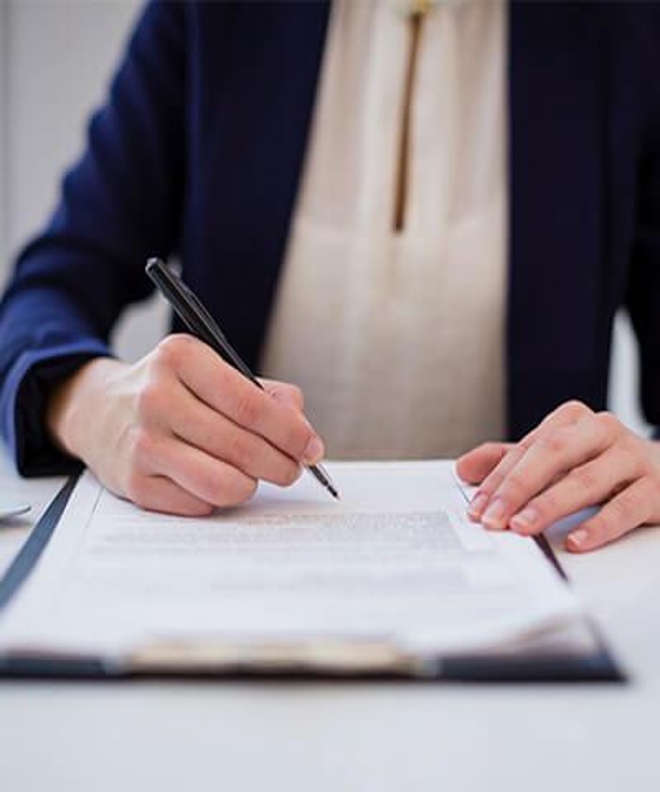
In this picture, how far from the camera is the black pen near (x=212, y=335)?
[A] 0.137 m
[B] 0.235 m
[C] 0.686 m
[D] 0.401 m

C

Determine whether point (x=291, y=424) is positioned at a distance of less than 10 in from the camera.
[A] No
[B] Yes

A

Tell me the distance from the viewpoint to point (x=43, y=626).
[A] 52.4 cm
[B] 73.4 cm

A

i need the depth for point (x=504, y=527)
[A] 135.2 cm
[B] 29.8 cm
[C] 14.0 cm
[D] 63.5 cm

D

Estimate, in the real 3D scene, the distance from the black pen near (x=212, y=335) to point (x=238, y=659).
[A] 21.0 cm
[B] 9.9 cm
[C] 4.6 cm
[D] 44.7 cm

A

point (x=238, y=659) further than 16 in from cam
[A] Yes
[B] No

A

